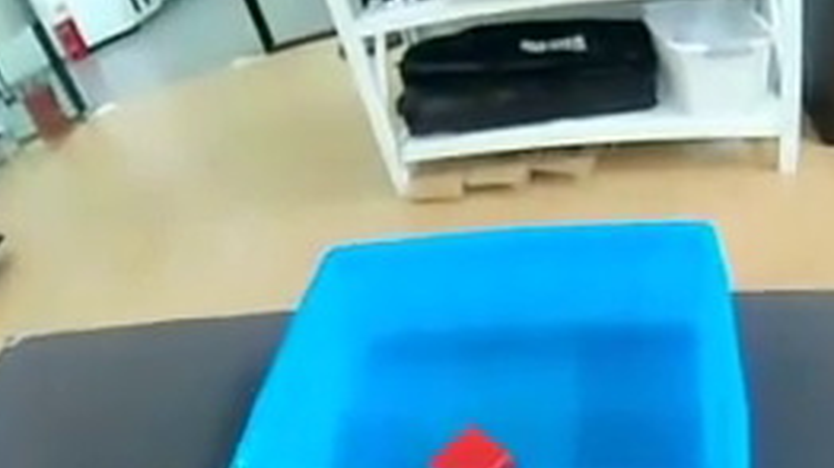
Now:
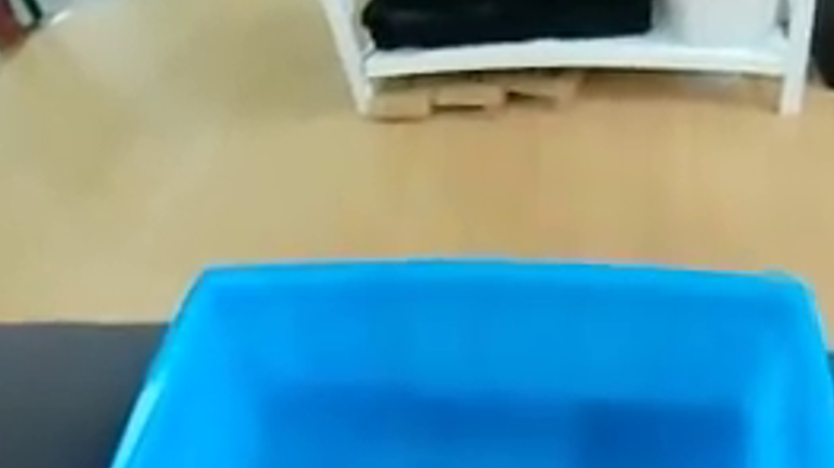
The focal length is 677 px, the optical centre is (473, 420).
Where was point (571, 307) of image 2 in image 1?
[569, 258]
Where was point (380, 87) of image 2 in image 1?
[416, 171]
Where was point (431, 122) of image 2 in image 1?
[464, 201]
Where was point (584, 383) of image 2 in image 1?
[584, 317]
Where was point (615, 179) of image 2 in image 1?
hidden
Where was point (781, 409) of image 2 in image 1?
[707, 307]
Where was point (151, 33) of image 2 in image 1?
[194, 125]
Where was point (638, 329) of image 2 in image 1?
[613, 271]
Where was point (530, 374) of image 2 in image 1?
[548, 312]
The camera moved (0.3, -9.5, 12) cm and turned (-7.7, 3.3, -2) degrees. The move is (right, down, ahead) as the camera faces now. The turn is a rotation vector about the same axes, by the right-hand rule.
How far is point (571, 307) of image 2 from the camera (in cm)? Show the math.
Same point in image 1: (569, 258)
Lens distortion: small
Without the rotation = (569, 258) rotated by (7.7, -3.3, 2) degrees = (540, 162)
Parallax in y = 162 - 307 = -145 px
Pixels from centre = 162 - 420 = -258 px
Depth = (focal length × move down - pixels from centre × move ahead) / parallax = (677 × (-9.5) - (-258) × 12) / (-145) = (-6431.5 - (-3096)) / (-145) = -3335.5 / (-145) = 23.0 cm
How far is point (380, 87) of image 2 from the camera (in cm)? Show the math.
Same point in image 1: (416, 171)
Lens distortion: too large to triangulate
Depth by eye ≈ 166.2 cm
